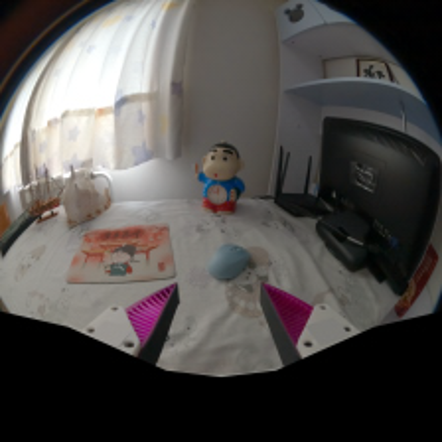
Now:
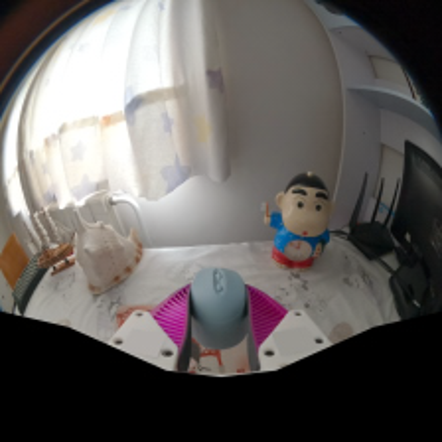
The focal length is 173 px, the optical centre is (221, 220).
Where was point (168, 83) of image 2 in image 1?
[146, 90]
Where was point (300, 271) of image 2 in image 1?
[223, 214]
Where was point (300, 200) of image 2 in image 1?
[213, 154]
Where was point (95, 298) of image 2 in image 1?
[70, 229]
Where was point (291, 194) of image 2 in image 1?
[208, 153]
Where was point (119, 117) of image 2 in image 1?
[109, 110]
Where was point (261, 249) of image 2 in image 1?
[196, 202]
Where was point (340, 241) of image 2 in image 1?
[265, 202]
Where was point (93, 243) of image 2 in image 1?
[80, 184]
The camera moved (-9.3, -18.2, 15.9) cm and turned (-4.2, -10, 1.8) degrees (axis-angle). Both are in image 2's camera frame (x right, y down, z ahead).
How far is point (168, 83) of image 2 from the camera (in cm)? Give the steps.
In image 1: (146, 90)
Lens distortion: too large to triangulate
Estimated depth ≈ 38.6 cm
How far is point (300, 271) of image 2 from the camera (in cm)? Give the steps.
In image 1: (223, 214)
Lens distortion: too large to triangulate
Estimated depth ≈ 37.3 cm
